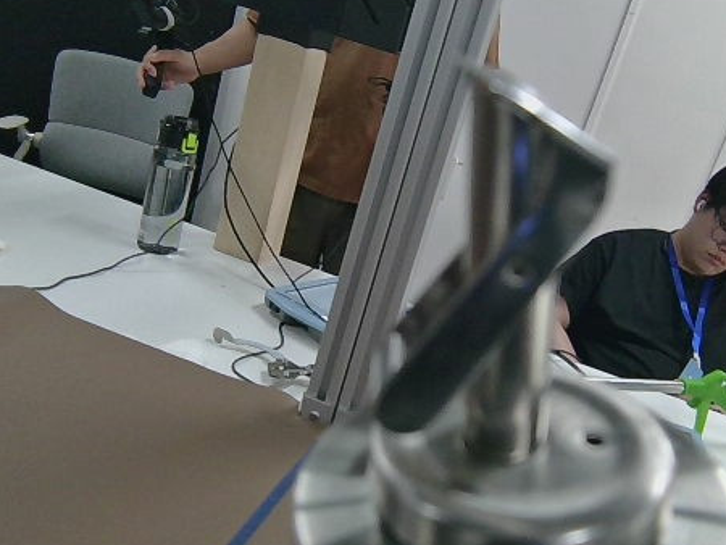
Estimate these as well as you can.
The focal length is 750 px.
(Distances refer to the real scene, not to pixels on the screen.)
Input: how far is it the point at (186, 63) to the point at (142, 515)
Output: 120.0 cm
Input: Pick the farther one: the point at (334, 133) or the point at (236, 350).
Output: The point at (334, 133)
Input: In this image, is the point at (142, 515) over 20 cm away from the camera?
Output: Yep
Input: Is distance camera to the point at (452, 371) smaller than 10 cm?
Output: Nope
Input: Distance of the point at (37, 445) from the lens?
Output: 56.9 cm
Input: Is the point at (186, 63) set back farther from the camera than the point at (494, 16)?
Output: Yep
